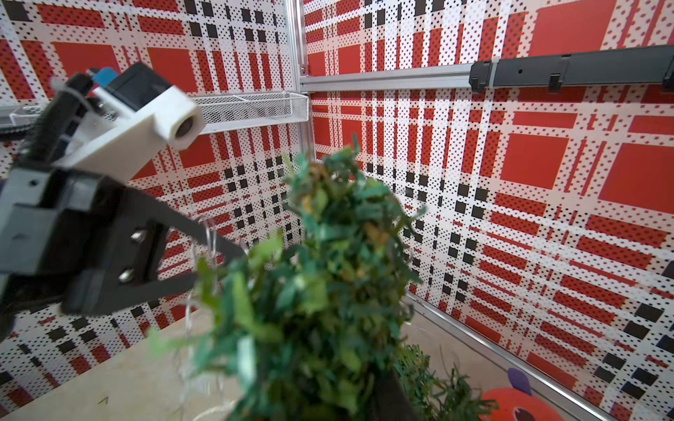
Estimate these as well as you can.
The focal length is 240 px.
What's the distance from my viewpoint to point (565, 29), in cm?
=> About 28.2 cm from the camera.
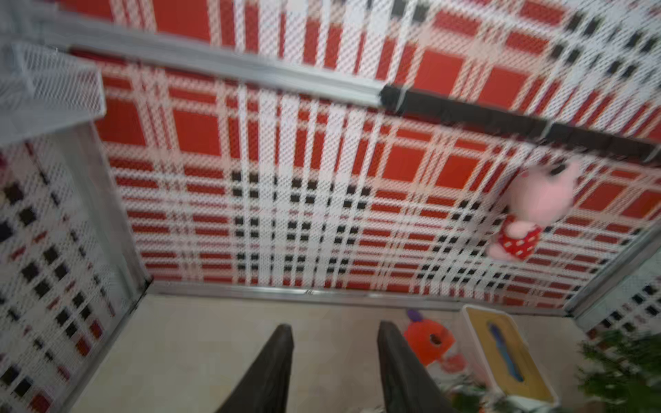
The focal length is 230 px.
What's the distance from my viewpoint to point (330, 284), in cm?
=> About 64.0 cm from the camera.
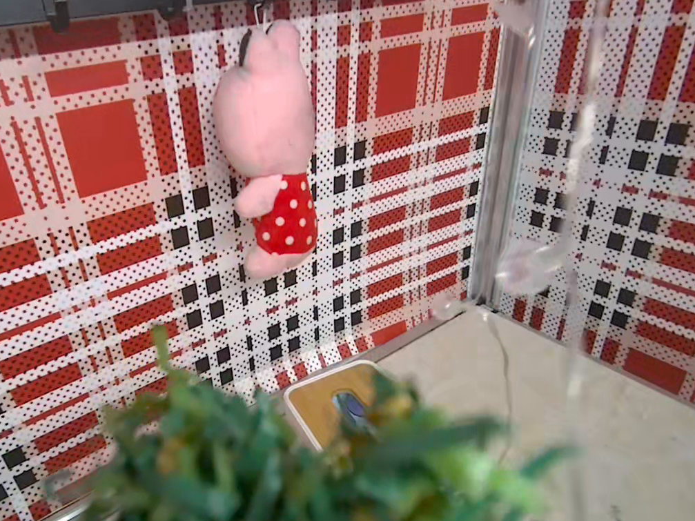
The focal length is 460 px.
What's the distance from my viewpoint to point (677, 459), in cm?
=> About 54.7 cm from the camera.
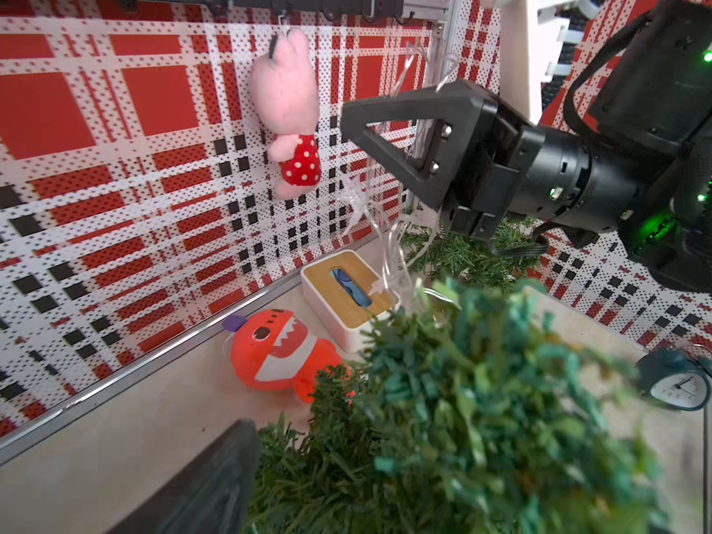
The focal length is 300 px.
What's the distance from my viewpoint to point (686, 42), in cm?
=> About 13.3 cm from the camera.
